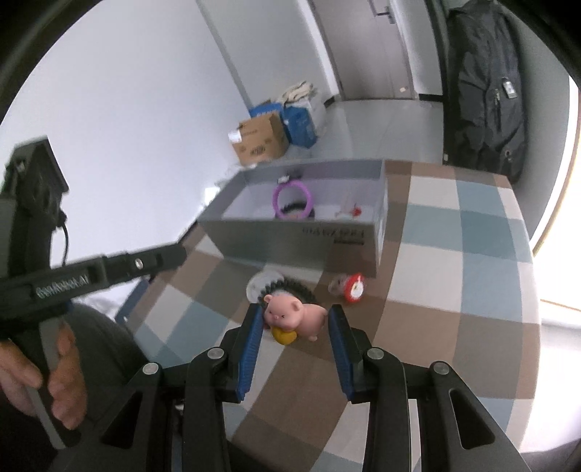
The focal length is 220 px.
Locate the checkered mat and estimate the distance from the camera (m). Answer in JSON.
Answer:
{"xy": [454, 276], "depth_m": 0.155}

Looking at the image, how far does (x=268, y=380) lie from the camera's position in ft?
0.493

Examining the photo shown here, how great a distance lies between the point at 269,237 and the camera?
19.3 cm

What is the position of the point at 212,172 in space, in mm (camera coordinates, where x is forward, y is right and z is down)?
(1099, -457, -433)

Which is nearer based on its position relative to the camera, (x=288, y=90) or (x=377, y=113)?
(x=288, y=90)

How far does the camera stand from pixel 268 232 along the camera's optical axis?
0.619 feet

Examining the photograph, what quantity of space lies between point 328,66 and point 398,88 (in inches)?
30.43

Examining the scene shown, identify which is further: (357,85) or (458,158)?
(357,85)

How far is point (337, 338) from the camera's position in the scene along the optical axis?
0.091 metres

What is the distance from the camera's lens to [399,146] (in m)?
1.117

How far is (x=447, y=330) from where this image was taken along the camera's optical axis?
0.131 meters

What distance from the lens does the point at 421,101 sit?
63.12 inches

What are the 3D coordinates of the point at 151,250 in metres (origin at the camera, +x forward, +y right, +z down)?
(0.126, -0.097, -0.001)

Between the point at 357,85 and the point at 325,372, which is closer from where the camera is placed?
the point at 325,372

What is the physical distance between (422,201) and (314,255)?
14.6cm

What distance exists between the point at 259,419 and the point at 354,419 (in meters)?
0.068

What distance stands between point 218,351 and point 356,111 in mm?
2191

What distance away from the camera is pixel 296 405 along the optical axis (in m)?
0.132
